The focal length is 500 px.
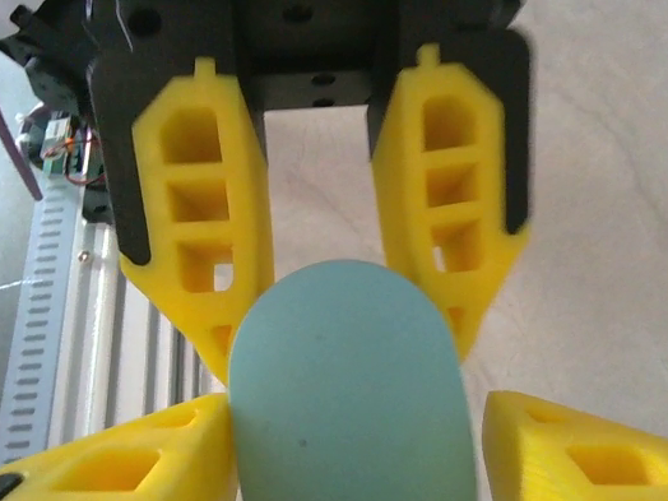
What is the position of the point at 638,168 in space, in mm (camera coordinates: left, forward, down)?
(-245, 389, -66)

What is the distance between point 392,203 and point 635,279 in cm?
33.2

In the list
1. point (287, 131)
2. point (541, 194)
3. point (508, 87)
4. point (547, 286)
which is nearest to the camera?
point (508, 87)

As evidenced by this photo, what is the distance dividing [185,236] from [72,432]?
1.145 ft

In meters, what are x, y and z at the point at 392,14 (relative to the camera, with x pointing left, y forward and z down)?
(-0.011, 0.095, -0.046)

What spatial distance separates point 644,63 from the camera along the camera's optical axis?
420 mm

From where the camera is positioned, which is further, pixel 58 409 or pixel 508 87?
pixel 58 409

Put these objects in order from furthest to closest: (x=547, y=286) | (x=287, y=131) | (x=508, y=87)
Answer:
(x=287, y=131)
(x=547, y=286)
(x=508, y=87)

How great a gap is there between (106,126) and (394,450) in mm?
73

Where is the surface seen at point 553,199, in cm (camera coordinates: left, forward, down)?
(-17.5, 38.9, -4.1)

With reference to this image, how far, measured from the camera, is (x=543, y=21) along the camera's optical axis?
0.446 meters

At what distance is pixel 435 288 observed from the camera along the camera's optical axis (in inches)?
3.87

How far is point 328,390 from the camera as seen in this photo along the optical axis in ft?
0.246

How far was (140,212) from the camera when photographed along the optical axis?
0.306ft

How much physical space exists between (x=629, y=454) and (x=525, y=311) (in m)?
0.312

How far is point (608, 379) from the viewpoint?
34.2 cm

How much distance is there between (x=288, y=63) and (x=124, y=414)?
33.1 centimetres

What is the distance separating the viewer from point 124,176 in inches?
3.62

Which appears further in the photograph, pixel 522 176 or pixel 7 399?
pixel 7 399

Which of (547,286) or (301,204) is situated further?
(301,204)

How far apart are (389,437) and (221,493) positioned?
0.030 meters

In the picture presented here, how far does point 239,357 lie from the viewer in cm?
7.9

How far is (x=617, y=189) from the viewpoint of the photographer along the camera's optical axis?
38.6 centimetres
